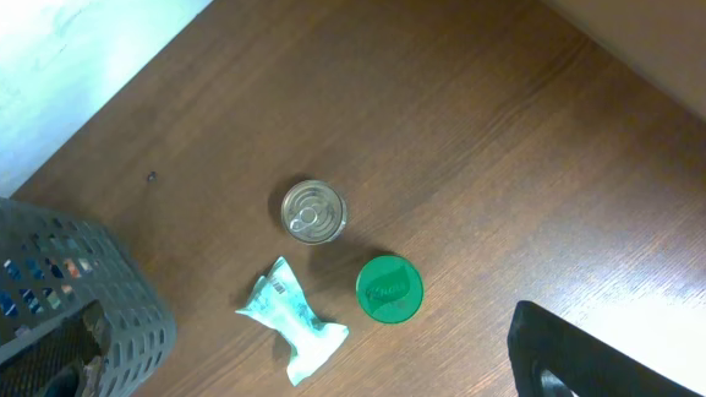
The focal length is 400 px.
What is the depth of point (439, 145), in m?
0.483
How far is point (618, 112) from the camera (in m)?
0.445
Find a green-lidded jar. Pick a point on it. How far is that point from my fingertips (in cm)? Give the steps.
Where the fingertips would meet: pixel (310, 321), depth ≈ 9.5 cm
Green-lidded jar: pixel (389, 286), depth ≈ 38.8 cm
Forward = object depth - fingertip depth = 38.8 - 9.5 = 29.3 cm
Right of the fingertips ≈ 7.7 cm
Down from the fingertips ≈ 7.4 cm
Total distance = sqrt(forward^2 + right^2 + down^2) = sqrt(29.3^2 + 7.7^2 + 7.4^2) = 31.2 cm
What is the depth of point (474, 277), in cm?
44.9
